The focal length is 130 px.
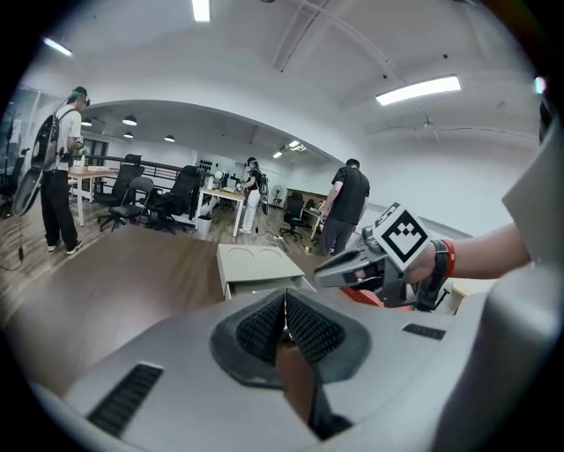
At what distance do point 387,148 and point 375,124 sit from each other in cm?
61.6

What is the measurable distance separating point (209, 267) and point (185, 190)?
196.3cm

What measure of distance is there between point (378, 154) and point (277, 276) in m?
3.744

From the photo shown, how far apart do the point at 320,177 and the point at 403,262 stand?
16.504 feet

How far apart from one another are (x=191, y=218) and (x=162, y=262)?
230.9 centimetres

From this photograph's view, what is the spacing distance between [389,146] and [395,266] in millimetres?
3722

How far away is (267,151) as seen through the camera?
534.2 centimetres

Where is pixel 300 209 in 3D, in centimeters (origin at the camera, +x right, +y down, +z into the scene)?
(45.7, -41.1, 343.4)

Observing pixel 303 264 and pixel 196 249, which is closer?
pixel 196 249

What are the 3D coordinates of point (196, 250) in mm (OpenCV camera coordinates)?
(-295, 86, 409)

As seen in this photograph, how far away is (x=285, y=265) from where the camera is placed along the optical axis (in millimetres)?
413

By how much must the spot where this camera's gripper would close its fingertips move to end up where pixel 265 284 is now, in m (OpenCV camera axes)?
(-0.055, 0.111, 0.239)

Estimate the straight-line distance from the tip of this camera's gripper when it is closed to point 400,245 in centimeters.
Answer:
13.7

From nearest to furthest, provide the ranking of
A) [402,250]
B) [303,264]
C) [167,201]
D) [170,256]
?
[402,250] < [170,256] < [303,264] < [167,201]

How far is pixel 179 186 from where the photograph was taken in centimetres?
172.7

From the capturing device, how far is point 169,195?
4.920ft

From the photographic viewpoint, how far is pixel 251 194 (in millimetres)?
2546

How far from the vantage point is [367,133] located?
2.525m

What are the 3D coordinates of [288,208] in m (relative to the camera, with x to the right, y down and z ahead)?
(0.152, -0.420, 3.333)

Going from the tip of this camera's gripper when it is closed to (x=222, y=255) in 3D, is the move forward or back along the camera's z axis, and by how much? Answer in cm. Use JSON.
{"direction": "forward", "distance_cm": 24.3}

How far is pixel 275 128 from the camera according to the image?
6.750ft

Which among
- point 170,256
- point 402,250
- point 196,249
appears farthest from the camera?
point 196,249

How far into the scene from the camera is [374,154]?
2699 millimetres

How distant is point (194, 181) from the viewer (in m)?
1.812

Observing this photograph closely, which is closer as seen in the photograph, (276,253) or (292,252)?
(276,253)

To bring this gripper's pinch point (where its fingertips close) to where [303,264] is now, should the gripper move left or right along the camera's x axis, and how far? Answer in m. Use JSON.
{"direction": "right", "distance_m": 0.083}

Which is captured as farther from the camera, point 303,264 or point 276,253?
point 303,264
